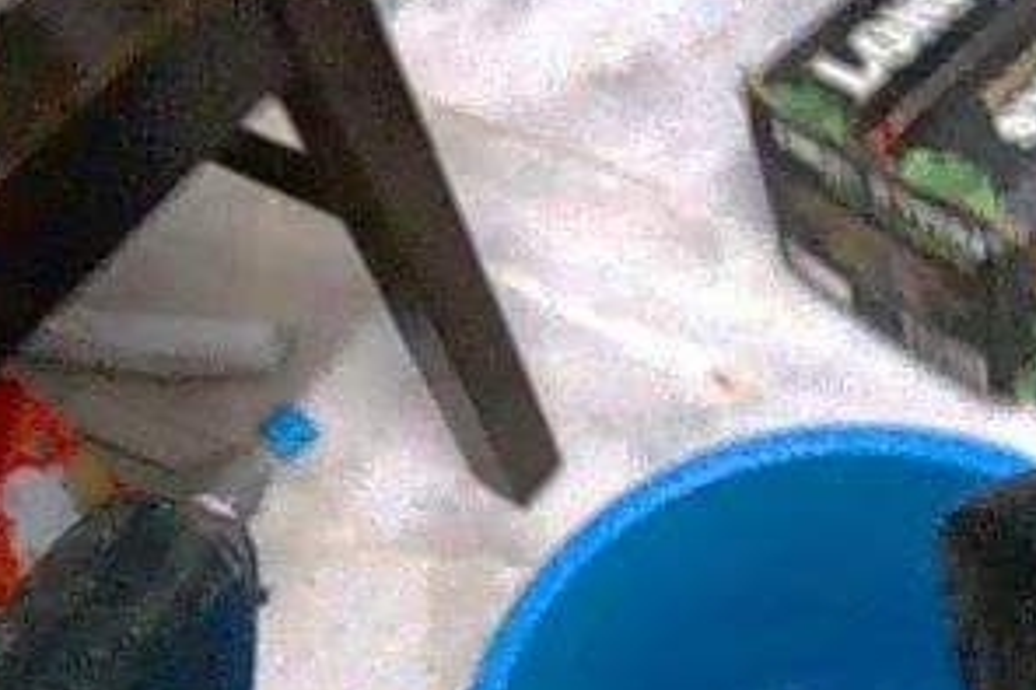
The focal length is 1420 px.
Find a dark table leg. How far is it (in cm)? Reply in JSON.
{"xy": [351, 103], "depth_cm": 56.9}
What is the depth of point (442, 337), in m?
0.697
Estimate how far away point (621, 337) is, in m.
0.869
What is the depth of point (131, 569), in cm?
8.4
